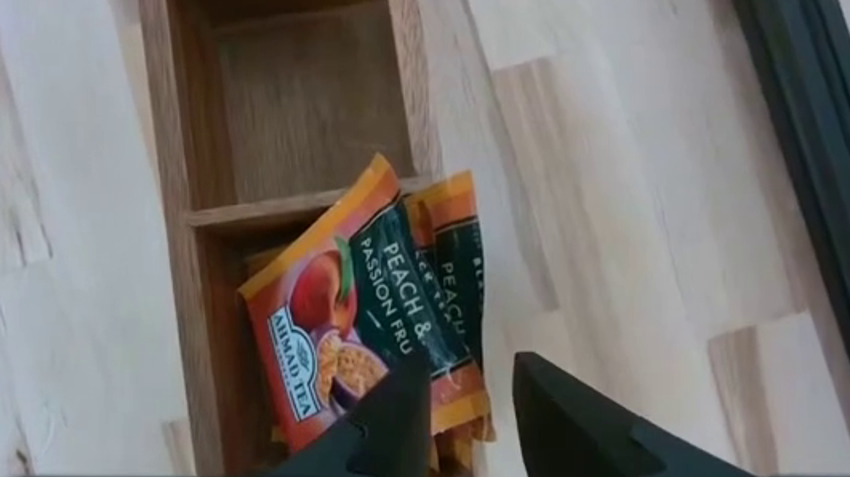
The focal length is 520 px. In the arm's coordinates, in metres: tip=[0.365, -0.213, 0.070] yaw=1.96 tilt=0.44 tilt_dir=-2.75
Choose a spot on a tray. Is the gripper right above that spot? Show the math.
Tray: at (197, 229)
Going straight down, the gripper lands at: (468, 362)
Gap right in the picture ≈ -0.074 m
Gap up in the picture ≈ 0.036 m
Picture right, in the arm's axes = (cos(yaw), sin(yaw)) = (cos(1.96), sin(1.96)) = (-0.379, 0.925)
Picture up, in the arm's axes = (-sin(yaw), cos(yaw)) = (-0.925, -0.379)
Move = gap right * picture right + gap up * picture up = -0.074 * (-0.379, 0.925) + 0.036 * (-0.925, -0.379) = (-0.005, -0.082) m
New position = tip + move = (0.365, -0.213) + (-0.005, -0.082) = (0.360, -0.295) m
Length of the move = sqrt((-0.005)^2 + (-0.082)^2) = 0.082 m
Lined up (within 0.02 m)? 0.082 >= 0.02, so no
